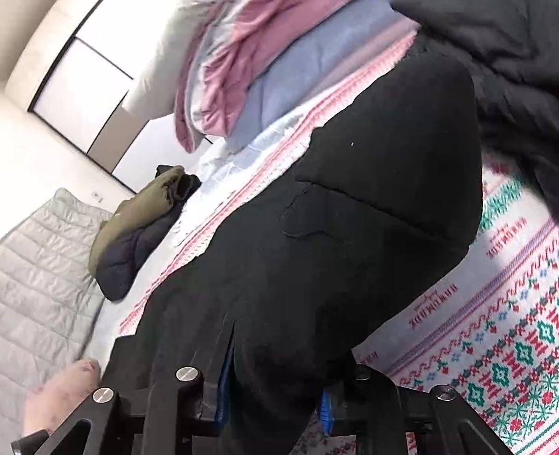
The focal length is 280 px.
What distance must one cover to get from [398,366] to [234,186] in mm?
565

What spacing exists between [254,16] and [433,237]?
2.026ft

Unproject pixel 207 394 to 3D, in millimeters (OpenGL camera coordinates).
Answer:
(-21, -47, -69)

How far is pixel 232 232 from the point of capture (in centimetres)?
35.0

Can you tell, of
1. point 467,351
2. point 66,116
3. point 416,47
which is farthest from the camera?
point 66,116

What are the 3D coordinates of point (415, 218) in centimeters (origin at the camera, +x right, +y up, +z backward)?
(3.6, 0.3, -7.0)

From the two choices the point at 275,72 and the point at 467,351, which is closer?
the point at 467,351

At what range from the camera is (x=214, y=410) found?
0.212 feet

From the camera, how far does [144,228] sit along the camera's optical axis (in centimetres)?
89.8

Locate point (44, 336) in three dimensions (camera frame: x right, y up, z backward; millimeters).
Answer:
(-917, -408, -756)

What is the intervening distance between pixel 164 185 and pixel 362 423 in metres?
0.973

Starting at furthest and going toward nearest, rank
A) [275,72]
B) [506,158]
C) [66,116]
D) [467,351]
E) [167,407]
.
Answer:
1. [66,116]
2. [275,72]
3. [506,158]
4. [467,351]
5. [167,407]

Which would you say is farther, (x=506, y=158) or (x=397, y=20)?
(x=397, y=20)

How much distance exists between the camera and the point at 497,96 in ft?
0.423

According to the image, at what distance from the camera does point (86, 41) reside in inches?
55.55

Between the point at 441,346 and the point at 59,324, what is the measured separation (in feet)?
4.148

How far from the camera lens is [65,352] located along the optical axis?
0.785 m

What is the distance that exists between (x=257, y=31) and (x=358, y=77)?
24.0 centimetres

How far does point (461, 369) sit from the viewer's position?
4.61 inches

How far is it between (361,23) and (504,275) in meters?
0.574

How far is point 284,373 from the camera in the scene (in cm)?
7.7

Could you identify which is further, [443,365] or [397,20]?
[397,20]

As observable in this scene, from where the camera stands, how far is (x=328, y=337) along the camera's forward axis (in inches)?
3.01
